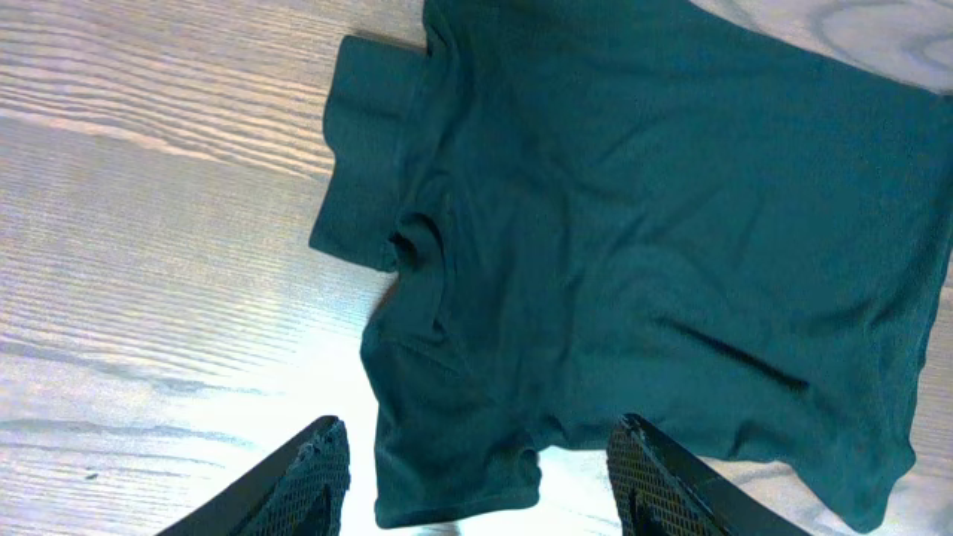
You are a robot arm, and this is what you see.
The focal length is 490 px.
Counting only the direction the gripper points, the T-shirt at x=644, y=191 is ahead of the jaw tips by 362 mm.
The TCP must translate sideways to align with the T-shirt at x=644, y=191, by 152 mm right.
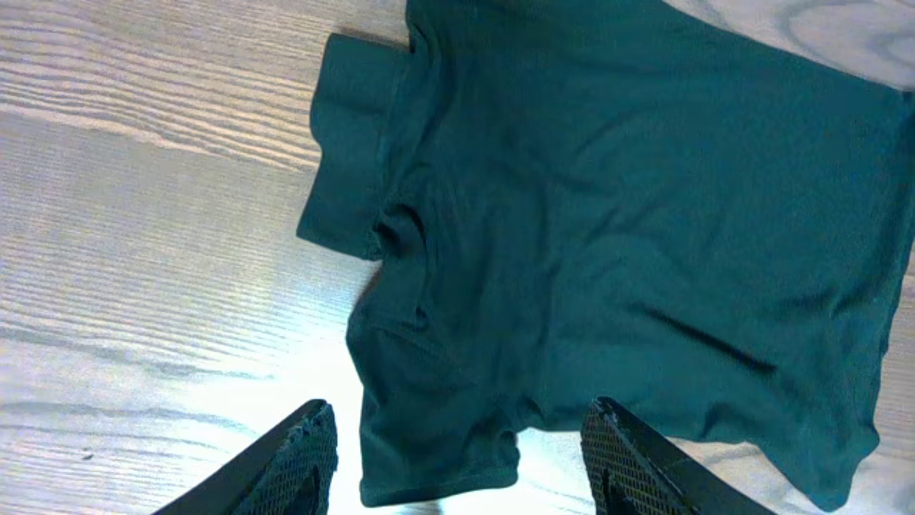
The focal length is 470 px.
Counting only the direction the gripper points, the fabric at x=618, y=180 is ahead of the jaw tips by 363 mm.
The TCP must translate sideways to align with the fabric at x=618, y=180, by 152 mm right.
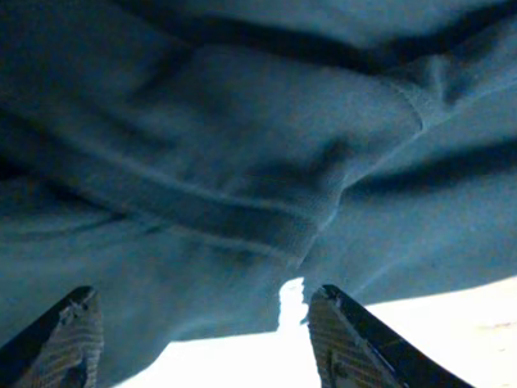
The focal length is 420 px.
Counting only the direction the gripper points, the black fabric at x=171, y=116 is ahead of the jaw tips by 75 mm.
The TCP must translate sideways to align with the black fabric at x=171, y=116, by 12 mm left.
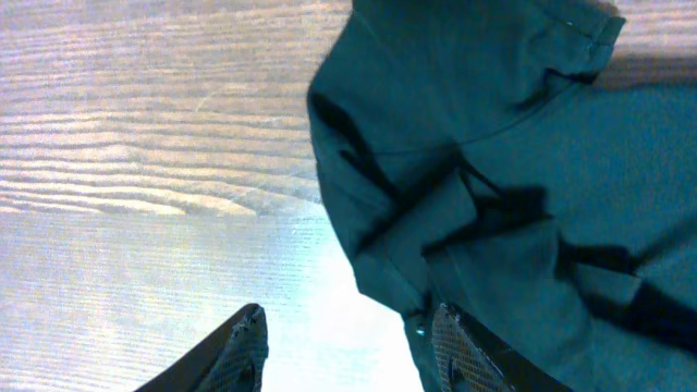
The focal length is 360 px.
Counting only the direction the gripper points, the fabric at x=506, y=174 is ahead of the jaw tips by 138 mm.
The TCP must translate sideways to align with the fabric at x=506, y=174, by 100 mm right.
